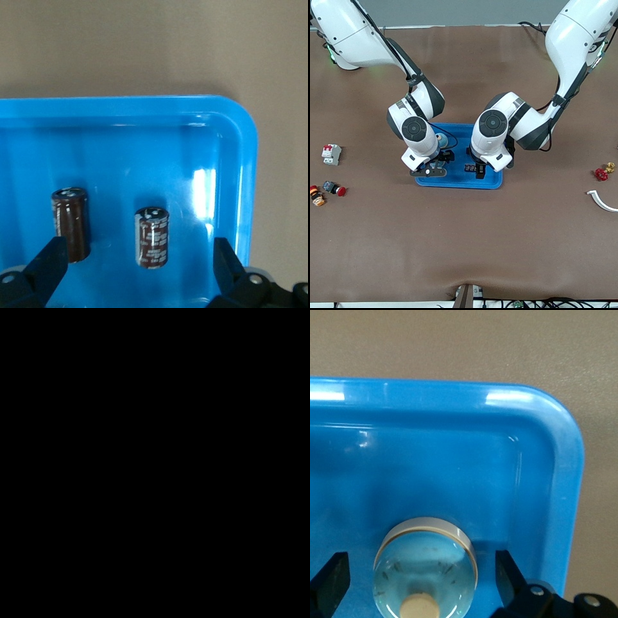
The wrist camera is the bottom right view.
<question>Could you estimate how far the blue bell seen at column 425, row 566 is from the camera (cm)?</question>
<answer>The depth is 12.6 cm.</answer>
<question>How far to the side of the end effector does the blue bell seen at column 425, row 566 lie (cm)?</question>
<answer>I'd say 0.4 cm to the right.</answer>
